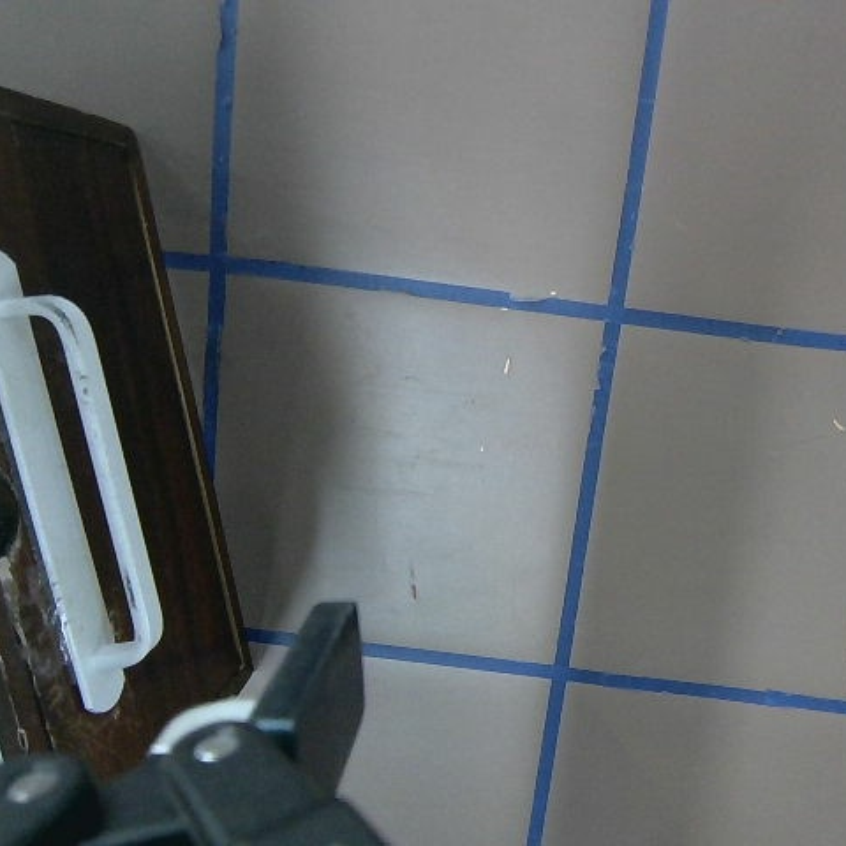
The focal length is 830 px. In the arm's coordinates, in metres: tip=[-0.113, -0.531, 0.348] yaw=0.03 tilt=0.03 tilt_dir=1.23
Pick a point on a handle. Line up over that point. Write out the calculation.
Handle: pixel (67, 566)
Where the gripper would land: (572, 382)
Error right in the image ≈ -0.221 m
Error up in the image ≈ -0.053 m
Image right, in the arm's axes = (cos(yaw), sin(yaw)) = (cos(0.03), sin(0.03)) = (1.000, 0.030)
Image up, in the arm's axes = (-sin(yaw), cos(yaw)) = (-0.030, 1.000)
Move = error right · image right + error up · image up = -0.221 · (1.000, 0.030) + (-0.053) · (-0.030, 1.000) = (-0.219, -0.060) m
Goal = tip + move = (-0.113, -0.531) + (-0.219, -0.060) = (-0.332, -0.591) m
Length of the move = √((-0.219)² + (-0.060)²) = 0.227 m
Lined up to begin with (within 0.02 m)? 0.227 ≥ 0.02, so no
